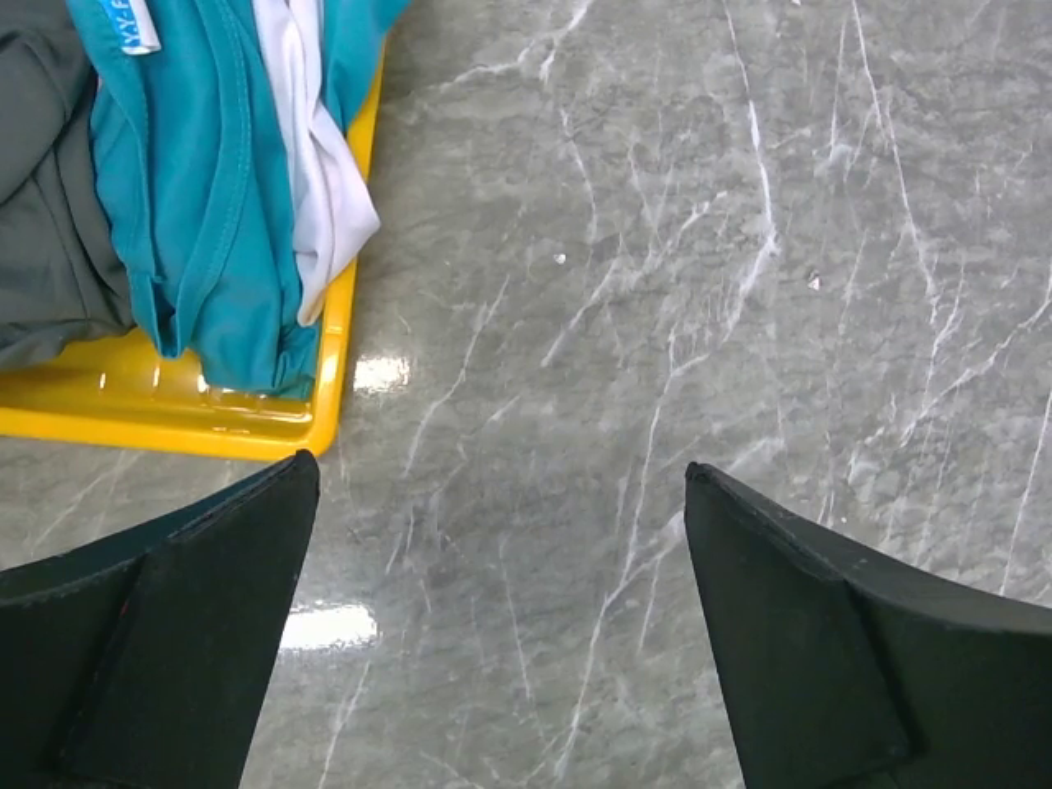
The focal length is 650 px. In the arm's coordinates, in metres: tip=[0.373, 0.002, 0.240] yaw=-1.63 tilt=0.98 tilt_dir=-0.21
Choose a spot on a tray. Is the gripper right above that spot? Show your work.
Tray: pixel (110, 393)
Going straight down, the gripper lands at: (429, 460)
Gap right in the picture ≈ -0.165 m
Gap up in the picture ≈ 0.033 m
Picture right, in the arm's axes = (cos(yaw), sin(yaw)) = (cos(-1.63), sin(-1.63)) = (-0.059, -0.998)
Picture up, in the arm's axes = (-sin(yaw), cos(yaw)) = (0.998, -0.059)
Move = gap right · picture right + gap up · picture up = -0.165 · (-0.059, -0.998) + 0.033 · (0.998, -0.059) = (0.043, 0.163) m
Goal = tip + move = (0.373, 0.002) + (0.043, 0.163) = (0.416, 0.165) m
Length of the move = √(0.043² + 0.163²) = 0.169 m
Lined up (within 0.02 m)? 0.169 ≥ 0.02, so no
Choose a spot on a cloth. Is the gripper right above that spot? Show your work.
Cloth: pixel (63, 283)
Going straight down, the gripper lands at: (429, 460)
Gap right in the picture ≈ -0.163 m
Gap up in the picture ≈ 0.076 m
Picture right, in the arm's axes = (cos(yaw), sin(yaw)) = (cos(-1.63), sin(-1.63)) = (-0.059, -0.998)
Picture up, in the arm's axes = (-sin(yaw), cos(yaw)) = (0.998, -0.059)
Move = gap right · picture right + gap up · picture up = -0.163 · (-0.059, -0.998) + 0.076 · (0.998, -0.059) = (0.085, 0.158) m
Goal = tip + move = (0.373, 0.002) + (0.085, 0.158) = (0.458, 0.160) m
Length of the move = √(0.085² + 0.158²) = 0.179 m
Lined up (within 0.02 m)? 0.179 ≥ 0.02, so no
